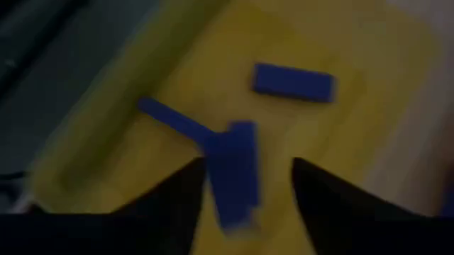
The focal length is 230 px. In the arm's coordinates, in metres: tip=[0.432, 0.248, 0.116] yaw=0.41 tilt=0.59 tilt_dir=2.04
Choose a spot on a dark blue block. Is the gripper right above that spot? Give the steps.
Dark blue block: at (233, 170)
Where the gripper would land: (245, 176)
Gap right in the image ≈ -0.010 m
Gap up in the image ≈ 0.005 m
Image right, in the arm's axes = (cos(yaw), sin(yaw)) = (cos(0.41), sin(0.41)) = (0.917, 0.399)
Image up, in the arm's axes = (-sin(yaw), cos(yaw)) = (-0.399, 0.917)
Move = gap right × image right + gap up × image up = -0.010 × (0.917, 0.399) + 0.005 × (-0.399, 0.917) = (-0.011, 0.001) m
New position = tip + move = (0.432, 0.248) + (-0.011, 0.001) = (0.421, 0.249) m
Distance to move = √((-0.011)² + 0.001²) = 0.011 m
Lined up (within 0.02 m)? 0.011 < 0.02, so yes
